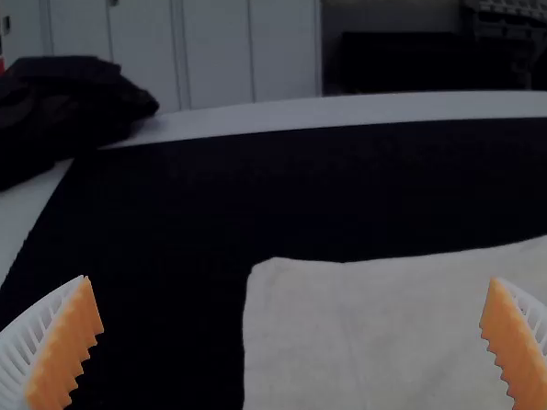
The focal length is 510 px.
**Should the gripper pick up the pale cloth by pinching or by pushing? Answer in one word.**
Pinching

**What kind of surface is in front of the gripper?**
It is a pale table largely covered by a dark cloth or mat.

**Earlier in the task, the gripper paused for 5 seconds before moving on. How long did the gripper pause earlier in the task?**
5 seconds

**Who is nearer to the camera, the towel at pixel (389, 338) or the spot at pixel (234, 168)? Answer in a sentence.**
Between the towel at pixel (389, 338) and the spot at pixel (234, 168), the one more in the foreground is the towel at pixel (389, 338).

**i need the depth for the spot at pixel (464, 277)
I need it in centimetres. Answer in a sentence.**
The z-distance from the camera to the spot at pixel (464, 277) is 46.3 cm.

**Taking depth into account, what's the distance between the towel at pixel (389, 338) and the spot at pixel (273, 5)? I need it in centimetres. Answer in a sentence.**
The distance separating the towel at pixel (389, 338) and the spot at pixel (273, 5) is roughly 321.9 cm.

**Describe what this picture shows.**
A gripper with two orange-padded fingers faces a pale cloth lying on a dark covering, with a dark bundle at the left and light cabinets behind.

